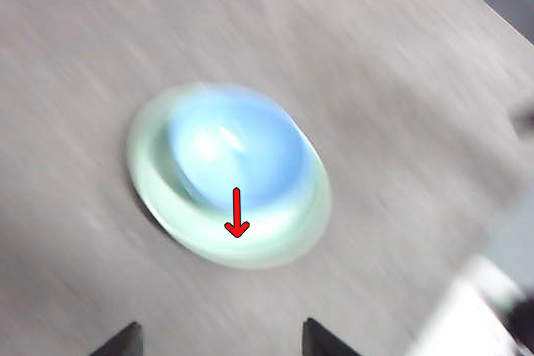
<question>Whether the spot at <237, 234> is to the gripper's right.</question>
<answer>Yes</answer>
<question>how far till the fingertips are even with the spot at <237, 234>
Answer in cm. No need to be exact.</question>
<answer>32 centimetres</answer>
